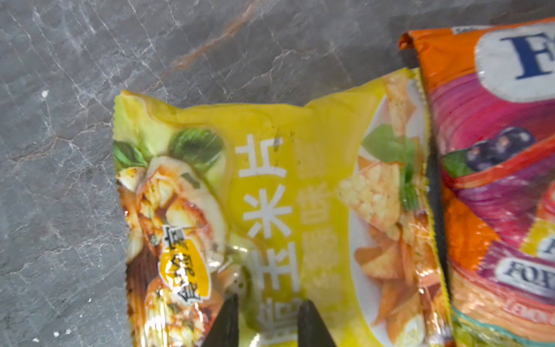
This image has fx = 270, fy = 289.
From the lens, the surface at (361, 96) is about 0.11 metres away.
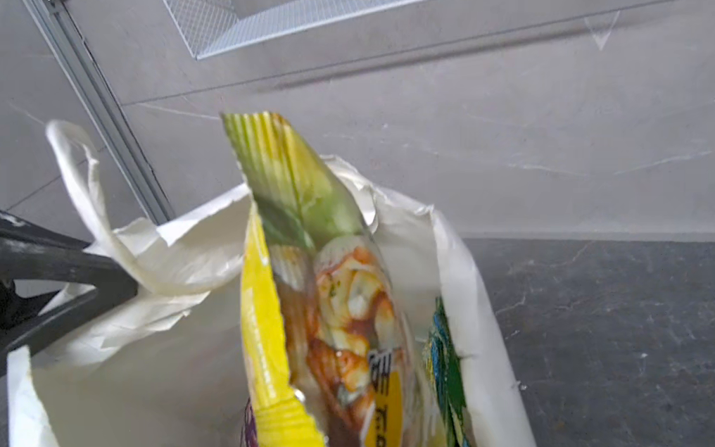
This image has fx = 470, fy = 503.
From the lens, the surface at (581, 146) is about 0.53 metres away.
